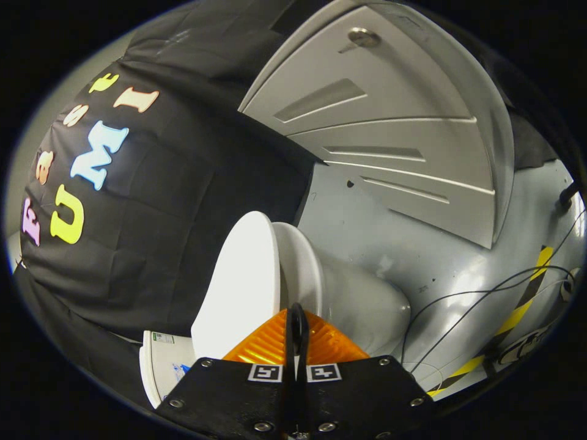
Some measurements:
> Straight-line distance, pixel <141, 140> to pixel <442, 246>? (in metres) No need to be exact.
1.29 metres.
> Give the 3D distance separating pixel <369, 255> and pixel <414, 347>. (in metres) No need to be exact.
0.35 metres.
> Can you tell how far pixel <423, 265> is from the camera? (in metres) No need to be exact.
0.43 metres.
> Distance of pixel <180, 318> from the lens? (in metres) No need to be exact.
0.82 metres.
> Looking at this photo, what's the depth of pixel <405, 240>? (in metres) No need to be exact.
0.50 metres.
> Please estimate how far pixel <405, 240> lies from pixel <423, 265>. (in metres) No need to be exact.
0.10 metres.
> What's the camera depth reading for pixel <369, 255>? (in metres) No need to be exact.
0.58 metres.
